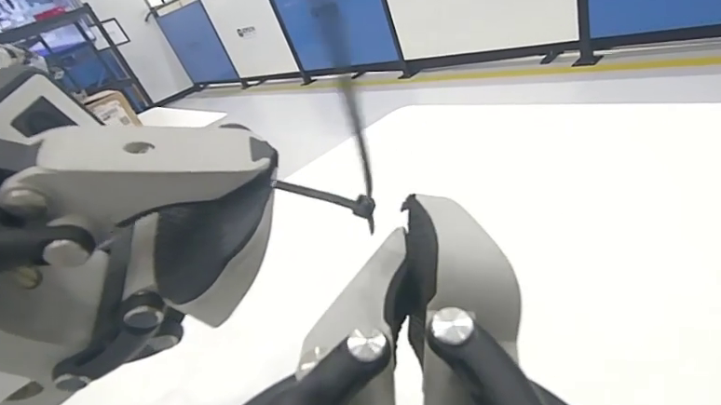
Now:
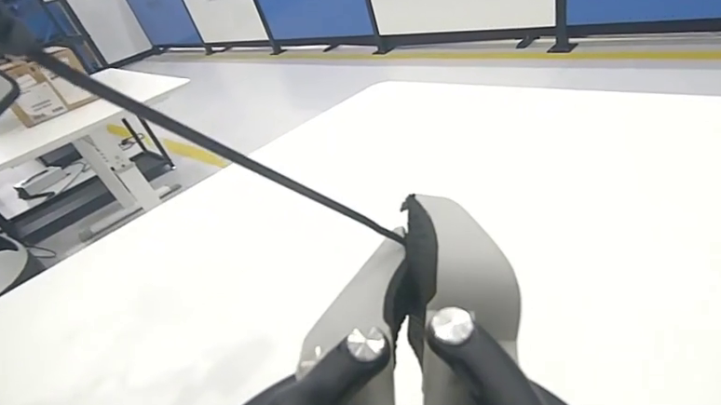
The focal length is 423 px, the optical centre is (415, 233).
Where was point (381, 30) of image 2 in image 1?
[406, 55]
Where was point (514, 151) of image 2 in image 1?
[533, 167]
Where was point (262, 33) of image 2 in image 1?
[293, 66]
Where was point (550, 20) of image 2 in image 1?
[574, 35]
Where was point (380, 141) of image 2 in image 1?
[403, 163]
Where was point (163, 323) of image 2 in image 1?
[202, 343]
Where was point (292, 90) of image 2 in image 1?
[323, 117]
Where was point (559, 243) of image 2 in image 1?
[578, 257]
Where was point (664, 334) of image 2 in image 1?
[685, 345]
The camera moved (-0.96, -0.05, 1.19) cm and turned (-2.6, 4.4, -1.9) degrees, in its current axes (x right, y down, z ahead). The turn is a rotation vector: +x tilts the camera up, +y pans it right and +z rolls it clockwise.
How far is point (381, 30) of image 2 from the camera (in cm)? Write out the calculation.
Match in image 1: (406, 55)
Lens distortion: small
Without the rotation = (406, 55) rotated by (2.6, -4.4, 1.9) degrees = (379, 30)
Shift in x = 379 - 381 = -2 px, too small to triangulate
Depth ≈ 289.9 cm
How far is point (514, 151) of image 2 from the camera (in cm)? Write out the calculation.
Match in image 1: (533, 167)
Lens distortion: small
Without the rotation = (533, 167) rotated by (2.6, -4.4, 1.9) degrees = (502, 152)
Shift in x = 502 - 514 = -12 px
Pixels from centre = 502 - 415 = 87 px
Depth = (focal length * move right - pixels from centre * move ahead) / shift = (423 * (-0.96) - 87 * 1.19) / (-12) = (-406.08 - 103.53) / (-12) = -509.61 / (-12) = 42.5 cm
